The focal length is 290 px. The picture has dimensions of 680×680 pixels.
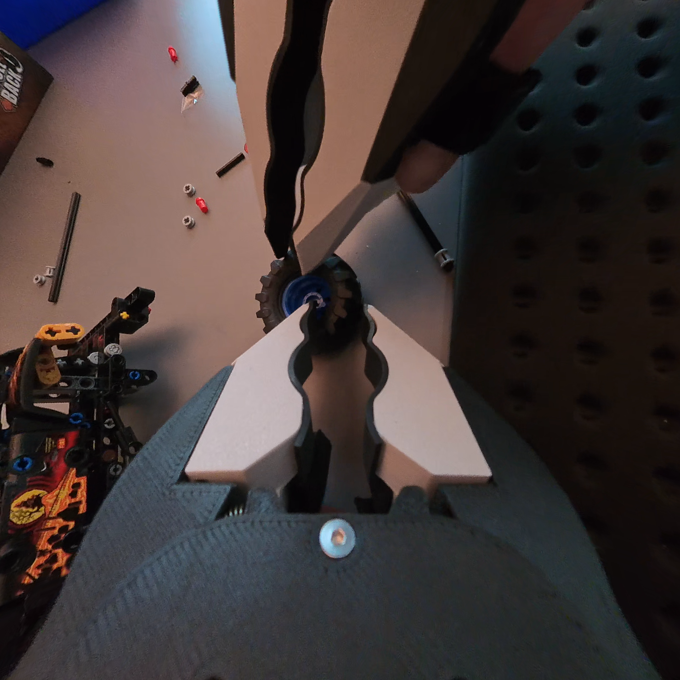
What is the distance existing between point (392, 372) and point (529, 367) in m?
0.066

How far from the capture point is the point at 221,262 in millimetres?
191

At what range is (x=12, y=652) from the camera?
9.4cm

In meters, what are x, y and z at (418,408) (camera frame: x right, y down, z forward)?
(0.022, 0.019, 0.079)

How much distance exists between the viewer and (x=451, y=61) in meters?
0.060

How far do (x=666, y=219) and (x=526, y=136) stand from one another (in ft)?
0.219

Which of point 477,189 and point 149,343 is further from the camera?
point 149,343

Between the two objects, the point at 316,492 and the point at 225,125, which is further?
the point at 225,125

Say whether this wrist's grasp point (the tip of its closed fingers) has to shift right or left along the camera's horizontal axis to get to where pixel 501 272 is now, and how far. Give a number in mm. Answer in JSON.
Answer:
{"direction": "right", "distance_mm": 72}

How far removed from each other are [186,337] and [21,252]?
0.199 m

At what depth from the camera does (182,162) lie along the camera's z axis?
0.216 metres

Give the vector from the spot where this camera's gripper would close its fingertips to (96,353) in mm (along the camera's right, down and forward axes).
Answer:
(-137, 23, 9)

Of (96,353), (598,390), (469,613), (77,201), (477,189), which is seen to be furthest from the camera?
(77,201)

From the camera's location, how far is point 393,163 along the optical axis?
0.082 m

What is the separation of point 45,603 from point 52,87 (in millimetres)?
425

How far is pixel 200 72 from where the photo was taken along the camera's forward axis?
0.229 meters

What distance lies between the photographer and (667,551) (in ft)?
0.315

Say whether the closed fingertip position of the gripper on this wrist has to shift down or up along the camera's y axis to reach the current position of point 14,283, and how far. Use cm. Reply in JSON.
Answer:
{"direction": "up", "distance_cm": 3.2}

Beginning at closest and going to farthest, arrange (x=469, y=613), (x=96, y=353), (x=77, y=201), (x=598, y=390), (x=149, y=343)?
1. (x=469, y=613)
2. (x=598, y=390)
3. (x=96, y=353)
4. (x=149, y=343)
5. (x=77, y=201)

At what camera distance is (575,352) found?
0.114m

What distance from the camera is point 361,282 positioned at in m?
0.163

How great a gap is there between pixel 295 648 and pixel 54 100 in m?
0.450

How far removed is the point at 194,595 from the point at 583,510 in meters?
0.129

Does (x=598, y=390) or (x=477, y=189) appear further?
(x=477, y=189)

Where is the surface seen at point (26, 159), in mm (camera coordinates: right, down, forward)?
(-296, -170, 269)

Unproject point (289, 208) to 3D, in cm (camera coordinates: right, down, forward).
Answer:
(-2.2, -5.8, 12.5)

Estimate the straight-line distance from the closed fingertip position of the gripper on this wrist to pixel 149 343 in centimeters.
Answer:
13.7
